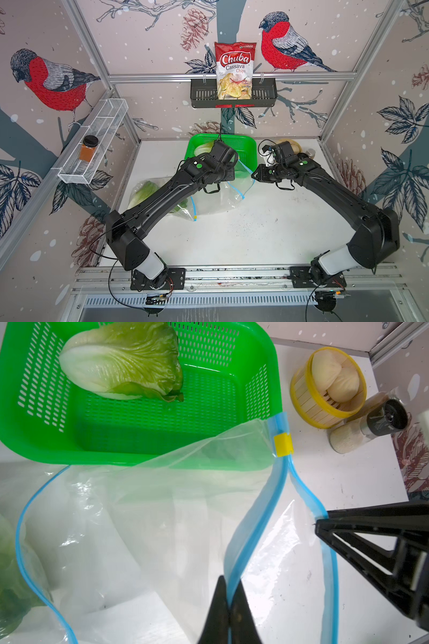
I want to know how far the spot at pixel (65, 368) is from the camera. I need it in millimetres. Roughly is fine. 279 mm
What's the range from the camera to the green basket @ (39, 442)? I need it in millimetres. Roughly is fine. 243 mm
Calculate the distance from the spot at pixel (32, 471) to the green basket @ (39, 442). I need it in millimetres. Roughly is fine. 88 mm
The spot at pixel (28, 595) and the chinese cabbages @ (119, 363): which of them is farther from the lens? the chinese cabbages @ (119, 363)
